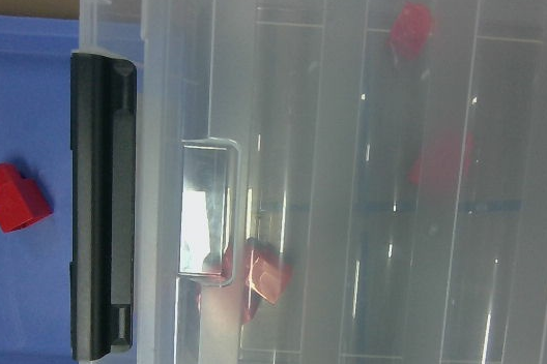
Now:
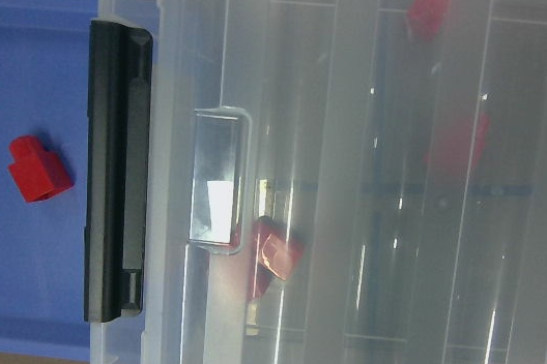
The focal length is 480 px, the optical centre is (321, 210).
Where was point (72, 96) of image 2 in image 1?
[50, 121]
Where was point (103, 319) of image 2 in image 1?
[92, 356]
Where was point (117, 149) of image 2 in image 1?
[103, 184]
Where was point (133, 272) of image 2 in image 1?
[122, 307]
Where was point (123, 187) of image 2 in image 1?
[111, 223]
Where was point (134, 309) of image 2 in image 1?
[123, 345]
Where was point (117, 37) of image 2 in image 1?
[100, 70]
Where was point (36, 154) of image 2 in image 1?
[14, 183]
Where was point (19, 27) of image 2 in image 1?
out of view
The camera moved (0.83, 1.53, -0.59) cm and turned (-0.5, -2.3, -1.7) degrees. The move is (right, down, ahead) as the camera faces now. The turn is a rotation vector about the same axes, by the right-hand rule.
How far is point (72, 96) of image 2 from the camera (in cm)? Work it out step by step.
Match in image 1: (50, 121)
Lens distortion: small
With the camera's turn undone = (50, 121) rotated by (0.5, 2.3, 1.7) degrees = (77, 111)
Disparity in y = 111 - 96 = 15 px
Pixels from centre = 111 - 210 = -99 px
Depth = (focal length * move down - pixels from centre * move ahead) / disparity = (480 * 1.53 - (-99) * (-0.59)) / 15 = (734.4 - 58.41) / 15 = 675.99 / 15 = 45.1 cm
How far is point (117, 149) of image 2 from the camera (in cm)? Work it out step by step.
Match in image 1: (103, 184)
Lens distortion: small
With the camera's turn undone = (103, 184) rotated by (0.5, 2.3, 1.7) degrees = (127, 174)
Disparity in y = 174 - 149 = 25 px
Pixels from centre = 174 - 210 = -36 px
Depth = (focal length * move down - pixels from centre * move ahead) / disparity = (480 * 1.53 - (-36) * (-0.59)) / 25 = (734.4 - 21.24) / 25 = 713.16 / 25 = 28.5 cm
